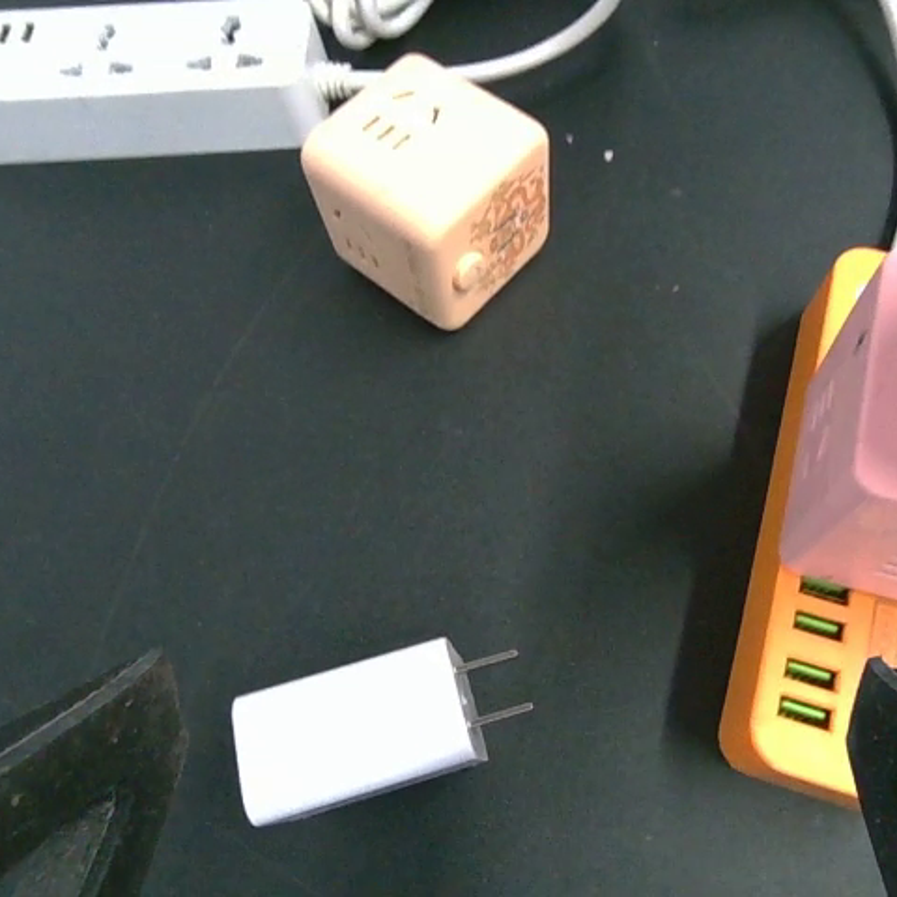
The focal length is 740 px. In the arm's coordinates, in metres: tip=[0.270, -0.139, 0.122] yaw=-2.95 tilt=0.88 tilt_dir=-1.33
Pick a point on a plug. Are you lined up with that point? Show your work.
Plug: at (359, 729)
Where the gripper would land, going straight down: (547, 752)
Error right in the picture ≈ -0.039 m
Error up in the picture ≈ 0.002 m
Picture right, in the arm's axes = (cos(yaw), sin(yaw)) = (cos(-2.95), sin(-2.95)) = (-0.982, -0.190)
Picture up, in the arm's axes = (-sin(yaw), cos(yaw)) = (0.190, -0.982)
Move = error right * picture right + error up * picture up = -0.039 * (-0.982, -0.190) + 0.002 * (0.190, -0.982) = (0.039, 0.005) m
Goal = tip + move = (0.270, -0.139) + (0.039, 0.005) = (0.309, -0.134) m
Length of the move = sqrt(0.039^2 + 0.005^2) = 0.039 m
Lined up (within 0.02 m)? 0.039 >= 0.02, so no
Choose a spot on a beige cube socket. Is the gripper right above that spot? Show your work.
Beige cube socket: at (427, 172)
Where the gripper would land, going straight down: (547, 752)
Error right in the picture ≈ -0.031 m
Error up in the picture ≈ 0.153 m
Picture right, in the arm's axes = (cos(yaw), sin(yaw)) = (cos(-2.95), sin(-2.95)) = (-0.982, -0.190)
Picture up, in the arm's axes = (-sin(yaw), cos(yaw)) = (0.190, -0.982)
Move = error right * picture right + error up * picture up = -0.031 * (-0.982, -0.190) + 0.153 * (0.190, -0.982) = (0.060, -0.144) m
Goal = tip + move = (0.270, -0.139) + (0.060, -0.144) = (0.330, -0.283) m
Length of the move = sqrt(0.060^2 + (-0.144)^2) = 0.156 m
Lined up (within 0.02 m)? 0.156 >= 0.02, so no
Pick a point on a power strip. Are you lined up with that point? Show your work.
Power strip: at (808, 640)
Where the gripper would land, going straight down: (547, 752)
Error right in the picture ≈ 0.067 m
Error up in the picture ≈ 0.025 m
Picture right, in the arm's axes = (cos(yaw), sin(yaw)) = (cos(-2.95), sin(-2.95)) = (-0.982, -0.190)
Picture up, in the arm's axes = (-sin(yaw), cos(yaw)) = (0.190, -0.982)
Move = error right * picture right + error up * picture up = 0.067 * (-0.982, -0.190) + 0.025 * (0.190, -0.982) = (-0.061, -0.037) m
Goal = tip + move = (0.270, -0.139) + (-0.061, -0.037) = (0.209, -0.176) m
Length of the move = sqrt((-0.061)^2 + (-0.037)^2) = 0.071 m
Lined up (within 0.02 m)? 0.071 >= 0.02, so no
